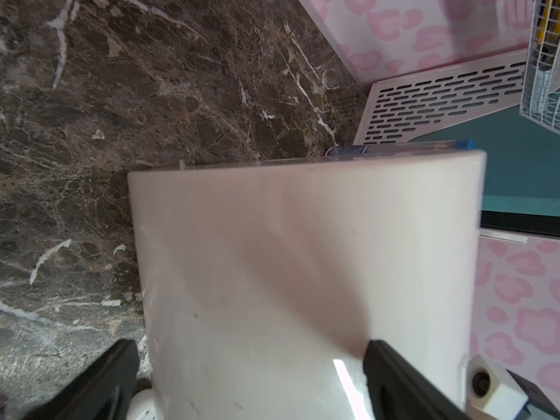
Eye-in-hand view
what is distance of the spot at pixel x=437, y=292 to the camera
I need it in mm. 110 millimetres.
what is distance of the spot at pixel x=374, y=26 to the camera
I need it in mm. 455 millimetres.
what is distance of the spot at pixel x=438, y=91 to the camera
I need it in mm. 499 millimetres.
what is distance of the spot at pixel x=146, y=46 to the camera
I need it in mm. 233 millimetres.
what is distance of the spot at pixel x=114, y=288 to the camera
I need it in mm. 235 millimetres.
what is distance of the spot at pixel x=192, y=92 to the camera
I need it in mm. 274 millimetres.
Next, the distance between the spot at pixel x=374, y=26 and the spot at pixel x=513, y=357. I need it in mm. 740 millimetres.
